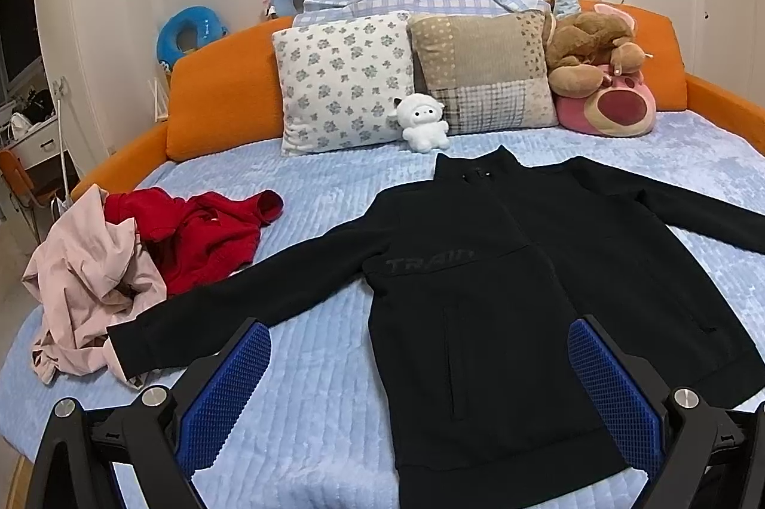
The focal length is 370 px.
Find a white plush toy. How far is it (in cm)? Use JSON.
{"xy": [419, 111], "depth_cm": 95.9}
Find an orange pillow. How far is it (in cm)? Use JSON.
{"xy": [226, 95], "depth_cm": 107.0}
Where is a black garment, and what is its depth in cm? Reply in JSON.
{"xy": [482, 259], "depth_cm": 54.6}
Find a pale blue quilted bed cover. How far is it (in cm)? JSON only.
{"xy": [309, 443], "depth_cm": 35.5}
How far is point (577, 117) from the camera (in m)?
1.006
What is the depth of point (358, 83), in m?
0.957
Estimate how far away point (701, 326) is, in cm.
37.5
